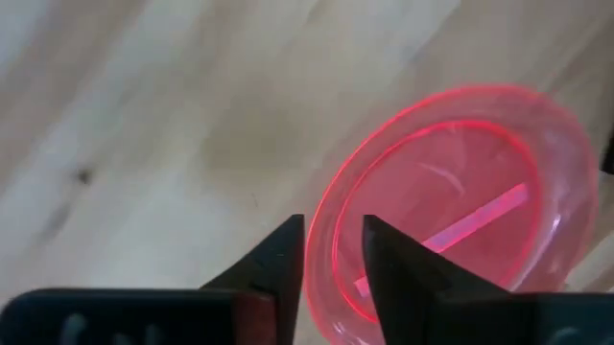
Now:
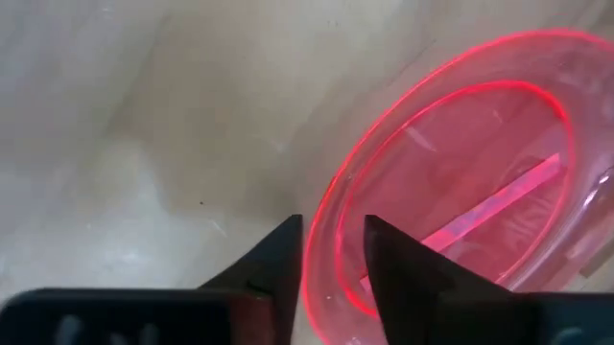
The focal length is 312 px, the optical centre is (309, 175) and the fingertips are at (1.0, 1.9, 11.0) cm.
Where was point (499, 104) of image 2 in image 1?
[478, 140]
